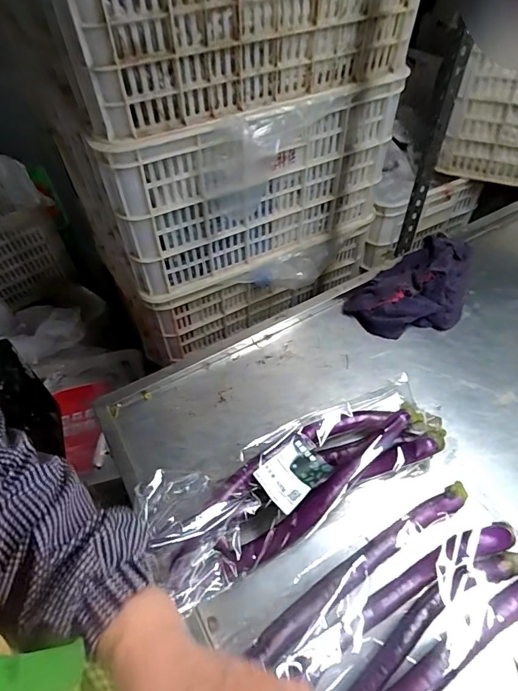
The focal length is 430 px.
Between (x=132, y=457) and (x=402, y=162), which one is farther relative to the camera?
(x=402, y=162)

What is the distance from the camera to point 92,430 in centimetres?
123.3

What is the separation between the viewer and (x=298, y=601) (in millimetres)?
450

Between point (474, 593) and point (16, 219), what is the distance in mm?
1437

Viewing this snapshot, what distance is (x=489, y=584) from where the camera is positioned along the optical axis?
474 millimetres

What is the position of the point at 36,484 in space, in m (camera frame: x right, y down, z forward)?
(-0.167, 0.104, 0.319)

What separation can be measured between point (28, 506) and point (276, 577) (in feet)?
0.94

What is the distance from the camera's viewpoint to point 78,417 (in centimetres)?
122.9

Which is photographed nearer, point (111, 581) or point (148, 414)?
point (111, 581)

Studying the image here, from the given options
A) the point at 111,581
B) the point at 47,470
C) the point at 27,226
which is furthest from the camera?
the point at 27,226

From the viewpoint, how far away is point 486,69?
1.00m

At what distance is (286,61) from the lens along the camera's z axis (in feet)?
2.30

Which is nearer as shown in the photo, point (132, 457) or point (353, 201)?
point (132, 457)

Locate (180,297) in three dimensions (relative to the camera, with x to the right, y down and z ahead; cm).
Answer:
(-16.8, -10.4, 91.3)

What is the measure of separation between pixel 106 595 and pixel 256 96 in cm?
74.4

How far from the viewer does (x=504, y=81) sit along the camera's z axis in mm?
997

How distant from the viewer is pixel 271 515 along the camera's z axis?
504 millimetres

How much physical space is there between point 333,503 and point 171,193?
569mm

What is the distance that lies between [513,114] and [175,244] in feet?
2.88

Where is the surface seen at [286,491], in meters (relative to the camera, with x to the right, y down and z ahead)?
(0.031, 0.169, 0.491)

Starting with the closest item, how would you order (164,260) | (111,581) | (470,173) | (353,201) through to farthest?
(111,581) < (164,260) < (353,201) < (470,173)

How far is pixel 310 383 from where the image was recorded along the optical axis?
2.142ft

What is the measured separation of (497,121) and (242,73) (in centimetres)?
73.7
